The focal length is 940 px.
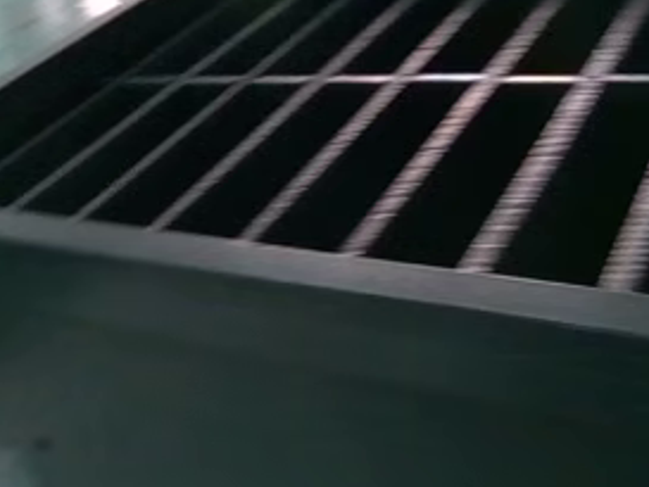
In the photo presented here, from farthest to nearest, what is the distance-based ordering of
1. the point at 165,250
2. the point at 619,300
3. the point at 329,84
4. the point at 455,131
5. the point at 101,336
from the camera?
the point at 329,84
the point at 455,131
the point at 101,336
the point at 165,250
the point at 619,300

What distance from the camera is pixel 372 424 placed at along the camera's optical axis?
0.246m

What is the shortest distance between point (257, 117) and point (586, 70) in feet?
0.446

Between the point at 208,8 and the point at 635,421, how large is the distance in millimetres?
351

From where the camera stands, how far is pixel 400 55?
411 millimetres

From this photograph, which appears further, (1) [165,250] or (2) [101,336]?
(2) [101,336]

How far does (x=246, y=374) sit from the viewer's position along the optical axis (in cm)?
25.9

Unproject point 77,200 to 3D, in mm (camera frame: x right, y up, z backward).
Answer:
(-98, 17, -369)

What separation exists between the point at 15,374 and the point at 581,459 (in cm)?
19.6

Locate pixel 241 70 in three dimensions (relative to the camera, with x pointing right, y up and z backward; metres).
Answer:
(-0.040, 0.083, -0.439)

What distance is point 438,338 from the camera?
21.7 cm

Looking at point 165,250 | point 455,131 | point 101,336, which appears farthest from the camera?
point 455,131

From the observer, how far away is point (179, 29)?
0.473m

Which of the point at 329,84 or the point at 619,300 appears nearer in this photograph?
the point at 619,300

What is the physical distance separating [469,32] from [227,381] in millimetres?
203

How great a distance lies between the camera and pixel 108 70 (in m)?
0.443

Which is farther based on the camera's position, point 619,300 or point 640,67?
point 640,67

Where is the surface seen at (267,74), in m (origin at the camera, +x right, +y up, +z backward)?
(-0.025, 0.075, -0.409)

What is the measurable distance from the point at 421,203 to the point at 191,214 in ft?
0.263

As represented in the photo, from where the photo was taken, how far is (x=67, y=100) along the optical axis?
0.428 metres

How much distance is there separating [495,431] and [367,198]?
0.408ft

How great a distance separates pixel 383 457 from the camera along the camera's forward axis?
0.252m

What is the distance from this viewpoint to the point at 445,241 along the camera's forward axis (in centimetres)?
30.5
